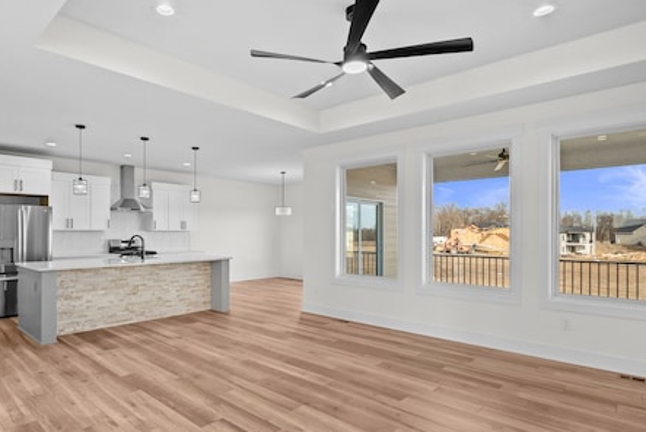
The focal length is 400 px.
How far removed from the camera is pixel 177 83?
371cm

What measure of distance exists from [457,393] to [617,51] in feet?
9.79

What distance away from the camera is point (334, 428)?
2.58m

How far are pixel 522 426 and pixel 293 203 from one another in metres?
8.95

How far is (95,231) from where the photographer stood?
24.2 feet

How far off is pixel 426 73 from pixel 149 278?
4339 mm

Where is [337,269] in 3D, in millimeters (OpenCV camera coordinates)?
(175, 807, 6076)

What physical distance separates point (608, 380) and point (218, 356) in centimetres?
349

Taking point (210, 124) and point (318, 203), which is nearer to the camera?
point (210, 124)

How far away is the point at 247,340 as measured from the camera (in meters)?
4.55

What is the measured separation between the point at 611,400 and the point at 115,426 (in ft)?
11.9

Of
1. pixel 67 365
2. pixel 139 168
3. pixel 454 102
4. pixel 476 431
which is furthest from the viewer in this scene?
pixel 139 168

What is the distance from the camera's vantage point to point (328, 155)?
20.4ft

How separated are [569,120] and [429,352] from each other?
2.68 metres

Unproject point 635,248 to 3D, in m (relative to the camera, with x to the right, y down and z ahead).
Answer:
(2.93, 0.33, 4.29)

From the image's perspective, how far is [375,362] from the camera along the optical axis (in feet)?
13.0

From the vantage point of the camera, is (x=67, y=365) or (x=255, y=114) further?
(x=255, y=114)

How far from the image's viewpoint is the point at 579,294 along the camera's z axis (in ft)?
14.4

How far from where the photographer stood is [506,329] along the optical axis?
15.0 feet

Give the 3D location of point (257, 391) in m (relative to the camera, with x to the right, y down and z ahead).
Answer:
(-0.53, 1.39, 3.09)

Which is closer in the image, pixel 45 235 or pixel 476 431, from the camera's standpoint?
pixel 476 431

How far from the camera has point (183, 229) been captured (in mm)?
8704

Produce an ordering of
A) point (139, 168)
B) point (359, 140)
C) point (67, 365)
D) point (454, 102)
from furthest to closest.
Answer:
point (139, 168) → point (359, 140) → point (454, 102) → point (67, 365)
